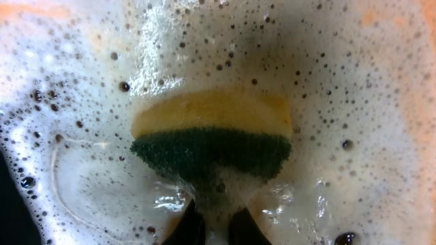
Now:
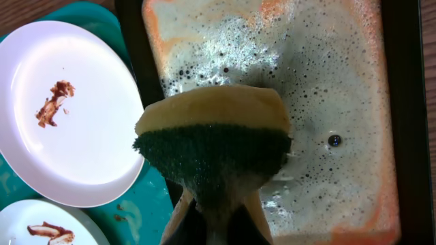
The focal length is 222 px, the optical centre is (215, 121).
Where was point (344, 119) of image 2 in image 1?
[366, 200]
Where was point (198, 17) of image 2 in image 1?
out of view
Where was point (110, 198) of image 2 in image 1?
out of view
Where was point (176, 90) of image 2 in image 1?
[23, 125]
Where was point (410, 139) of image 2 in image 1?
out of view
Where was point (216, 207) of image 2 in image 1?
on the gripper
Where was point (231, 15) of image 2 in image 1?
out of view
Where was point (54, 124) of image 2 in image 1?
out of view
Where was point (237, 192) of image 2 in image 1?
on the gripper
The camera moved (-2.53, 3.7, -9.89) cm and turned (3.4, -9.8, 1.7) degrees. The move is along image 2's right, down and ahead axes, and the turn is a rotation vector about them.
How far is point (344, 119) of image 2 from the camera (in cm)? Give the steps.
Same point in image 1: (366, 200)
Lens distortion: small
With the camera's turn undone = (366, 200) rotated by (-3.4, 9.8, -1.7) degrees = (438, 223)
Disparity in y = 223 - 119 = 104 px
Pixels from centre = 223 - 121 = 102 px
Depth = (focal length × move down - pixels from centre × move ahead) / disparity = (222 × 3.7 - 102 × (-9.89)) / 104 = (821.4 - (-1008.78)) / 104 = 1830.18 / 104 = 17.6 cm
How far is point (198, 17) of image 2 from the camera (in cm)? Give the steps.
Same point in image 1: out of view, so can't triangulate
Depth ≈ 17.9 cm
